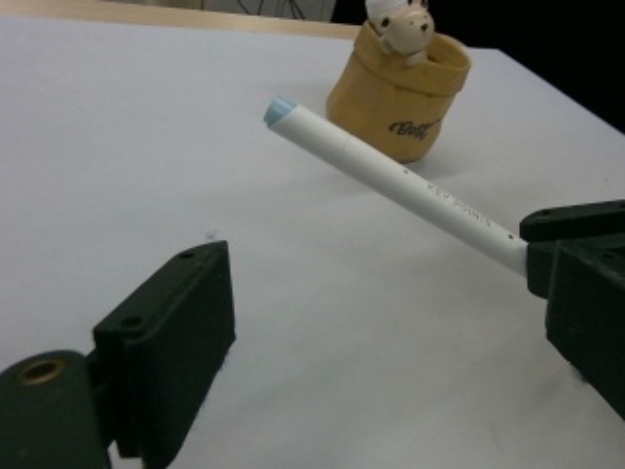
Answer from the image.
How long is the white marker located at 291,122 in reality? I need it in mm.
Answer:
Approximately 106 millimetres
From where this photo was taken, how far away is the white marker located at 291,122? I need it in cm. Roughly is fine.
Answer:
Approximately 14 centimetres
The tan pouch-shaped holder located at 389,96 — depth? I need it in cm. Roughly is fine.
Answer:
Approximately 27 centimetres
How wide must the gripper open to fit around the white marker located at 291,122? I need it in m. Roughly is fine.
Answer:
Approximately 0.01 metres
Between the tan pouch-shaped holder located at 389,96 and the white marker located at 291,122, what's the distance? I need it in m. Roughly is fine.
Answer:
Approximately 0.14 metres
